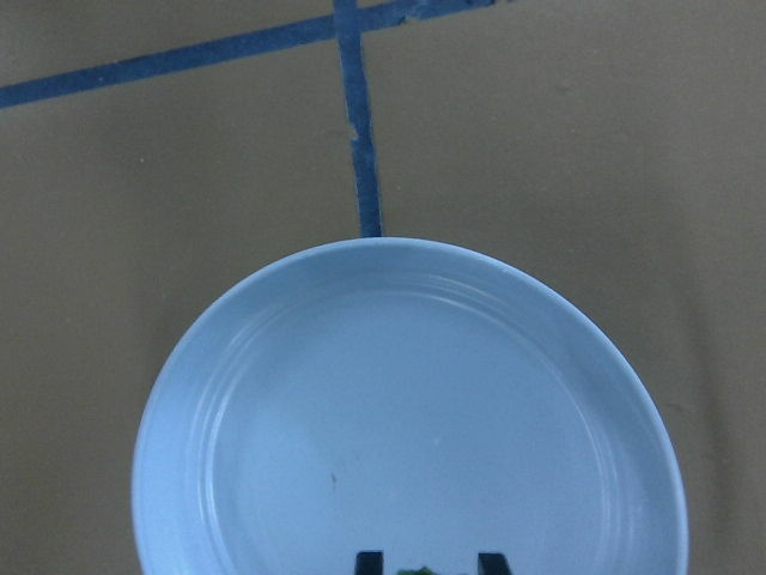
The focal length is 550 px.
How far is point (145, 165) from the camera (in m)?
0.242
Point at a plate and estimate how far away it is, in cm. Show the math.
Pixel: (397, 395)
Endpoints: (147, 406), (654, 406)
Apparent span = 654 - 147 = 507 px
Actual span ≈ 18.5 cm
Distance = focal length × actual span / apparent span = 550 × 18.5 / 507 = 20.1 cm
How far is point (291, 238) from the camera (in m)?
0.230
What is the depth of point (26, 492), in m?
0.257
